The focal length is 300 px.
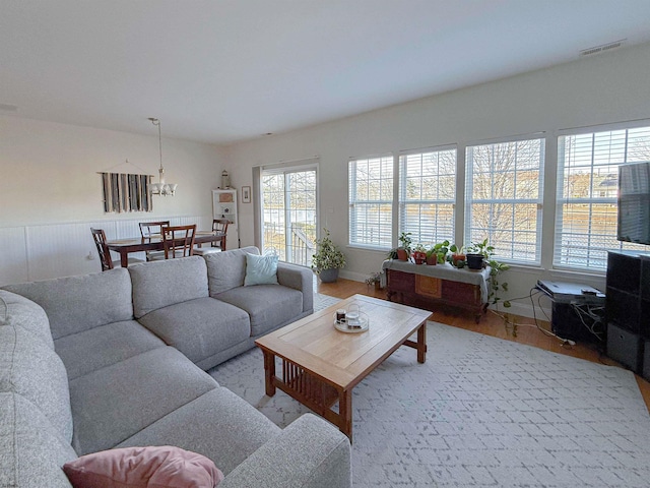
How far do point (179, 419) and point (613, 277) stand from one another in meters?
3.21

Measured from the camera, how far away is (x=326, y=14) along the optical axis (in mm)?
2229

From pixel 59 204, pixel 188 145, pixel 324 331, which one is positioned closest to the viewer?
pixel 324 331

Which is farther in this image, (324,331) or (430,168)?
(430,168)

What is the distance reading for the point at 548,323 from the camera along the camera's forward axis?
10.7 feet

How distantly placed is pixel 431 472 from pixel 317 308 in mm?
2283

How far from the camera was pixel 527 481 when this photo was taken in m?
1.45

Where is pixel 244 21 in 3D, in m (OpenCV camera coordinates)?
(-0.61, -1.69, 2.31)

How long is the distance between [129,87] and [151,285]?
8.29ft

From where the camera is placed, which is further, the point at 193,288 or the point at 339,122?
the point at 339,122

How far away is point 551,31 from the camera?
8.12ft

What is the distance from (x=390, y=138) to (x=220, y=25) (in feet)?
8.84

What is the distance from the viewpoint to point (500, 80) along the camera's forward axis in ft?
11.3

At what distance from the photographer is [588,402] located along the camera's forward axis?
201cm

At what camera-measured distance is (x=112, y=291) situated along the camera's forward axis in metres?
2.21

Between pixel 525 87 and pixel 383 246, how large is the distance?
2.55m

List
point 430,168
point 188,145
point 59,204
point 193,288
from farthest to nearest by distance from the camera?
point 188,145, point 59,204, point 430,168, point 193,288

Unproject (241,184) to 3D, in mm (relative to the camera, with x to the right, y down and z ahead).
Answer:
(-1904, -1350, 6887)

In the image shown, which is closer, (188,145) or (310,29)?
(310,29)

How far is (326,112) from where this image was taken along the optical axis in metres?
4.55

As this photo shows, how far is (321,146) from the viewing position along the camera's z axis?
206 inches

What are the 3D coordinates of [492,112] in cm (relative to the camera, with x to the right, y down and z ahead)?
(195, -153, 353)

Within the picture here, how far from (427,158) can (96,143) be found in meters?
5.47
